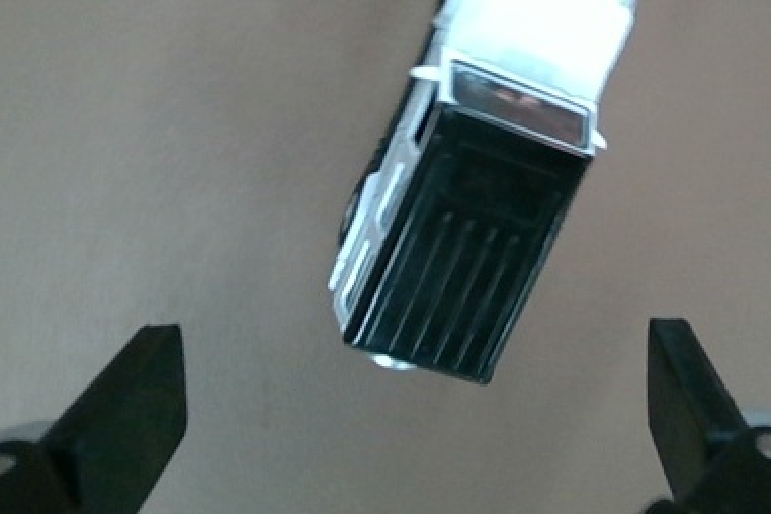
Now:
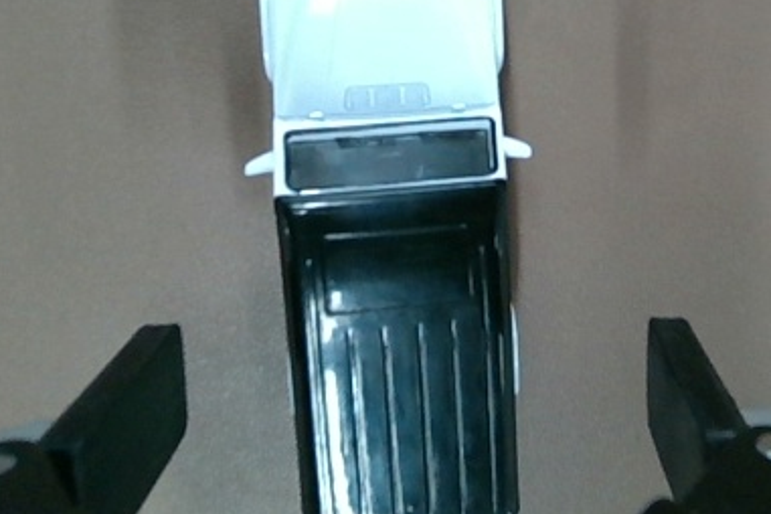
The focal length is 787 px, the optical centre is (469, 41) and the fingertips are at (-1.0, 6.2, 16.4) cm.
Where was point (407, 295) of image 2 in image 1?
[495, 205]
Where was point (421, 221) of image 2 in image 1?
[527, 159]
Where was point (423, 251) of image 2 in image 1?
[520, 180]
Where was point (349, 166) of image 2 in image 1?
[491, 101]
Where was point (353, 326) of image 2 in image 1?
[450, 210]
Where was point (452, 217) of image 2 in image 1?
[547, 165]
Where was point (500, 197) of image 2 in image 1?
[583, 166]
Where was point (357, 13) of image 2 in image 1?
out of view
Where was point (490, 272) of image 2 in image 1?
[555, 212]
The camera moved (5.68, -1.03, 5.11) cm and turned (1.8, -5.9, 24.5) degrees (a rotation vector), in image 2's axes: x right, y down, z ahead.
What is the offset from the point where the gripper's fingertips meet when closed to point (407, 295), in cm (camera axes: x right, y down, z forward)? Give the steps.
Same point in image 1: (495, 205)
Lens distortion: small
Without the rotation = (495, 205) rotated by (-1.8, 5.9, -24.5) degrees = (647, 189)
Disparity in x = 647 - 407 = 240 px
Pixels from centre = 647 - 469 = 178 px
Depth = (focal length * move right - pixels from centre * move ahead) / disparity = (787 * 5.68 - 178 * 5.11) / 240 = (4470.16 - 909.58) / 240 = 3560.58 / 240 = 14.8 cm
Right of the camera = (x - centre x) * depth / focal length = (407 - 469) * 14.8 / 787 = -1.2 cm
Down from the camera = (y - centre y) * depth / focal length = (295 - 41) * 14.8 / 787 = 4.8 cm
Offset = (right, down, depth) - fingertips = (-1.2, 4.8, 14.8) - (-1.0, 6.2, 16.4) = (-0.2, -1.4, -1.6) cm
If I closed now, would that point be between the fingertips? maybe
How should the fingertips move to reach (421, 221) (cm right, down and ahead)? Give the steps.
Same point in image 1: (527, 159)
Lens distortion: small
Without the rotation = (527, 159) rotated by (-1.8, 5.9, -24.5) degrees = (658, 133)
Disparity in x = 658 - 421 = 237 px
Pixels from centre = 658 - 469 = 189 px
Depth = (focal length * move right - pixels from centre * move ahead) / disparity = (787 * 5.68 - 189 * 5.11) / 237 = (4470.16 - 965.79) / 237 = 3504.37 / 237 = 14.8 cm
Right of the camera = (x - centre x) * depth / focal length = (421 - 469) * 14.8 / 787 = -0.9 cm
Down from the camera = (y - centre y) * depth / focal length = (221 - 41) * 14.8 / 787 = 3.4 cm
Offset = (right, down, depth) - fingertips = (-0.9, 3.4, 14.8) - (-1.0, 6.2, 16.4) = (0.1, -2.8, -1.6) cm
If I closed now, would that point be between the fingertips? no
